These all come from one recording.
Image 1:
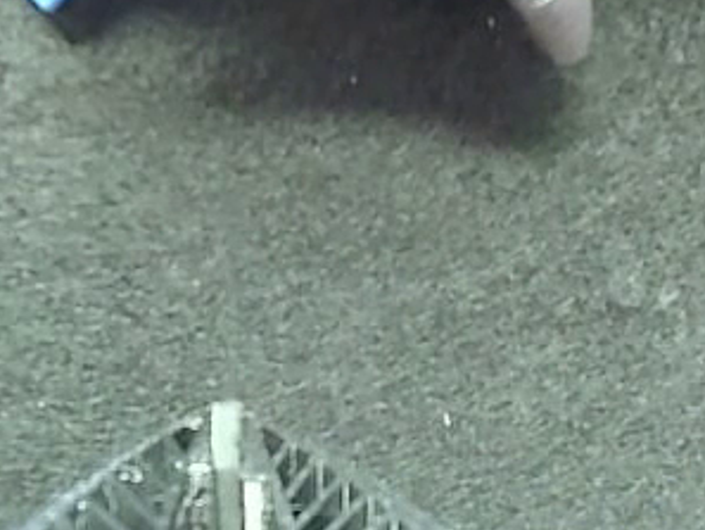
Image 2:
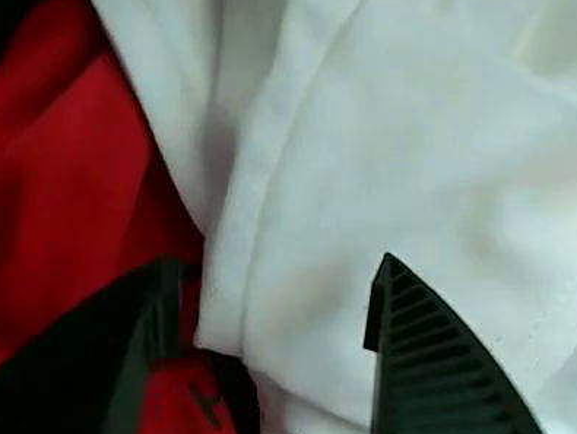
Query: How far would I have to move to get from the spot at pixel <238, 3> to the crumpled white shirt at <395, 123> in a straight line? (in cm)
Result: 4.4
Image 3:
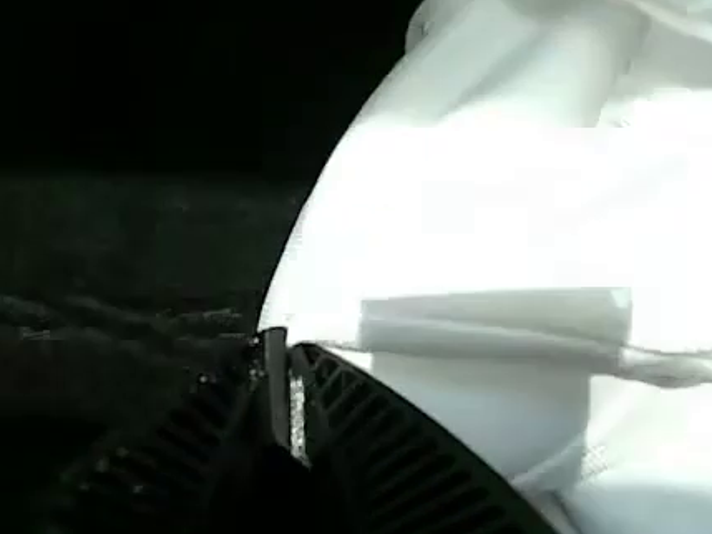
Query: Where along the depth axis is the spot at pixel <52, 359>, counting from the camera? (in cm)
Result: 20.2
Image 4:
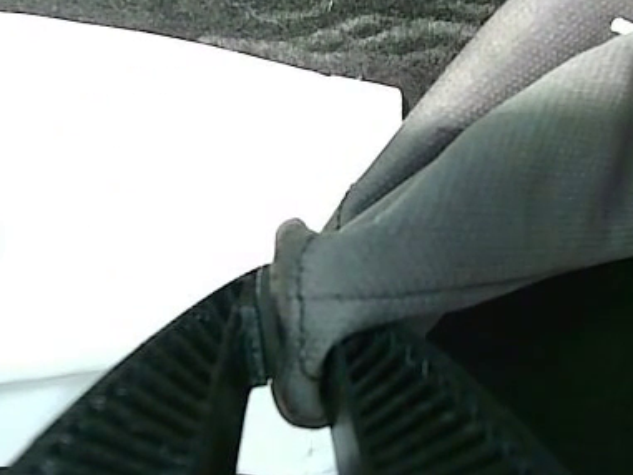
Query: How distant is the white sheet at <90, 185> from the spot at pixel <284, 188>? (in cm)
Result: 5.3
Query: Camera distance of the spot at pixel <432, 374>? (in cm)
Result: 10.8
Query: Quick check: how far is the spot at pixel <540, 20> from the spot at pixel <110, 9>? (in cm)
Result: 10.8
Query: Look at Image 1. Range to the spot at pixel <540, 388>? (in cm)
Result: 16.2
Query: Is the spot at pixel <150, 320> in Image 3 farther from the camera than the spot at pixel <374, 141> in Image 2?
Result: Yes
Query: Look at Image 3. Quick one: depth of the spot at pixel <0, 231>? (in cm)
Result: 19.4
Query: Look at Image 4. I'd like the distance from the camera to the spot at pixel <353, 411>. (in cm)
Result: 10.3
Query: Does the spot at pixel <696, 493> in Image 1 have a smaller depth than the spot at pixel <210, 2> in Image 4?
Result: Yes
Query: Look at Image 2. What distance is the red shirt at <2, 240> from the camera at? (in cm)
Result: 15.1
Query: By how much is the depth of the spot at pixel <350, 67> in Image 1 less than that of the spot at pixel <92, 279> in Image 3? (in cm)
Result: 3.7
